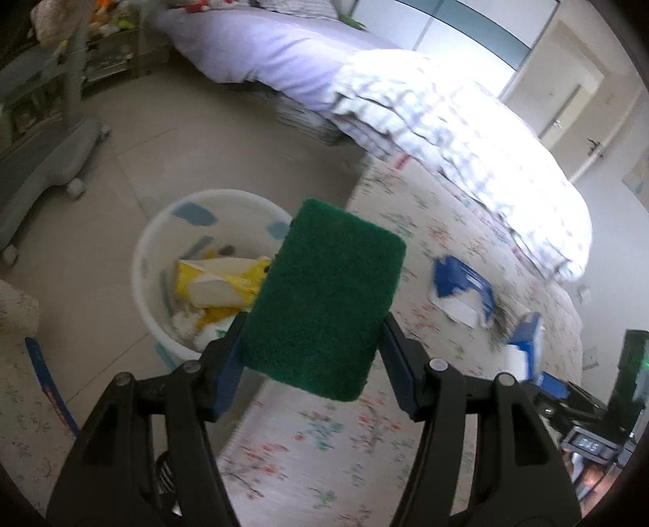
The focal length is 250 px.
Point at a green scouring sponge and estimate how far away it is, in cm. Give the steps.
Pixel: (312, 330)
Opposite edges: (266, 278), (380, 324)
Apparent span = √((380 − 266)² + (324 − 278)²) = 123 px
Physical span ≈ 5.3 cm
Distance from the camera = focal length × physical span ÷ apparent span = 250 × 5.3 ÷ 123 = 10.8 cm
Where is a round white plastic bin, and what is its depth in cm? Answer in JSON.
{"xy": [203, 222], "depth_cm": 28.2}
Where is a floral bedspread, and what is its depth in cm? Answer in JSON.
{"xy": [305, 460], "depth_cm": 14.8}
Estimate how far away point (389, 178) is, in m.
0.34
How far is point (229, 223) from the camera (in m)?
0.30
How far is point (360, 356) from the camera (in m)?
0.10
